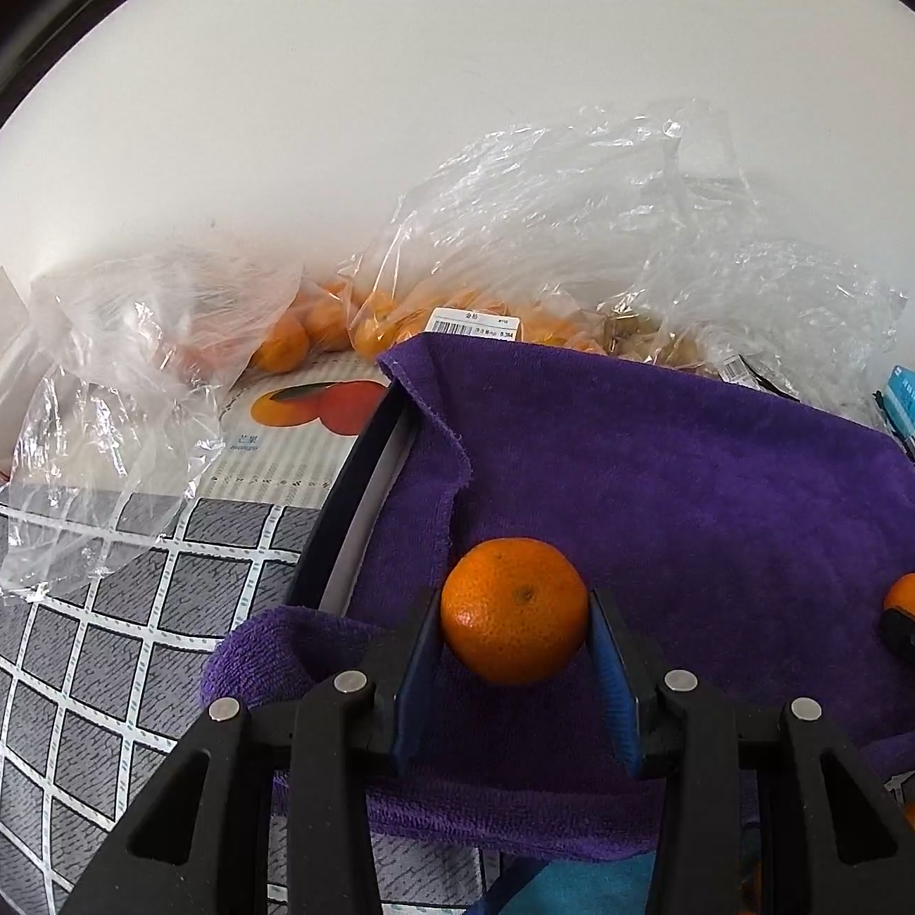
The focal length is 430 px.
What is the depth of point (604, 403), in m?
0.22
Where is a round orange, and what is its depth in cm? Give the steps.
Position in the image: (514, 598)
Opposite edges: (440, 611), (588, 611)
Size in the image = 588 − 440 = 148 px
Real size ≈ 3.7 cm
Distance from the camera = focal length × real size ÷ size in the image = 430 × 3.7 ÷ 148 = 10.8 cm
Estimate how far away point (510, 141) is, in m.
0.20
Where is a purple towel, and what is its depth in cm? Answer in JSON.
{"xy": [749, 528], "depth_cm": 18.4}
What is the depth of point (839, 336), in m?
0.27
